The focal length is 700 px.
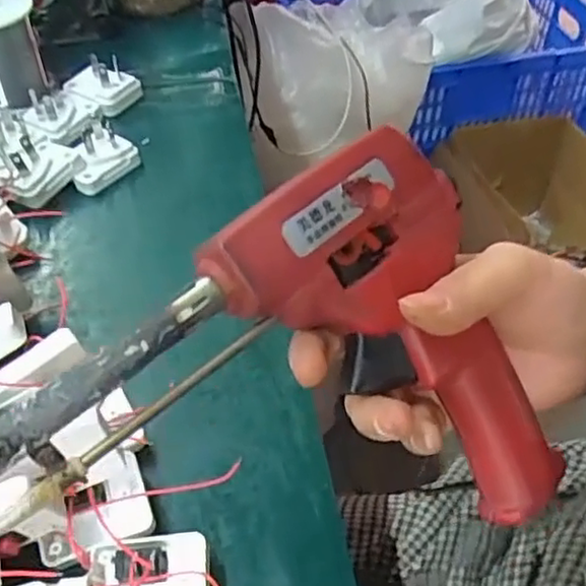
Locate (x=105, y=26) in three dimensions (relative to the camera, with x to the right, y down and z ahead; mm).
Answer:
(-149, -210, 579)

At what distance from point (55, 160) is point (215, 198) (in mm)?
103

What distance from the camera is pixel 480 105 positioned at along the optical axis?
1309mm

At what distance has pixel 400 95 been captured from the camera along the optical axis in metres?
0.977

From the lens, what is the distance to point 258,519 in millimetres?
310

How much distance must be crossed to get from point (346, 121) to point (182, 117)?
0.425 m

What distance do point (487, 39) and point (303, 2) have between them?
18.15 inches

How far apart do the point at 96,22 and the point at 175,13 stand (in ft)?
0.233

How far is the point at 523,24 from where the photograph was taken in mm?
1276

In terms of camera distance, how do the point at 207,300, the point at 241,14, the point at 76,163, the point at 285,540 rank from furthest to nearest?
the point at 241,14 > the point at 76,163 > the point at 285,540 > the point at 207,300

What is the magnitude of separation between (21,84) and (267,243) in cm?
35.9

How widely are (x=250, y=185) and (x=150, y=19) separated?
0.223 meters

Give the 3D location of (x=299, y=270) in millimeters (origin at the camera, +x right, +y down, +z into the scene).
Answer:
(2, -7, 221)

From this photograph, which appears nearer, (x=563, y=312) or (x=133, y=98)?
(x=563, y=312)

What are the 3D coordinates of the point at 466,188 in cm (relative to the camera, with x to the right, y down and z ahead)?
(33.1, -19.9, 134.5)

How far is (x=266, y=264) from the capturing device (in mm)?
216

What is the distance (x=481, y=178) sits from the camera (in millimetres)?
1342

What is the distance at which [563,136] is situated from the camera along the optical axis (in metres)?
1.381

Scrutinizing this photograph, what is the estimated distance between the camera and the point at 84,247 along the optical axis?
43.0 centimetres

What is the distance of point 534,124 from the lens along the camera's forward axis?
1314 millimetres

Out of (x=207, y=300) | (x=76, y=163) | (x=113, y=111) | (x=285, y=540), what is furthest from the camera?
(x=113, y=111)

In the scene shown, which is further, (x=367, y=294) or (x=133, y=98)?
(x=133, y=98)
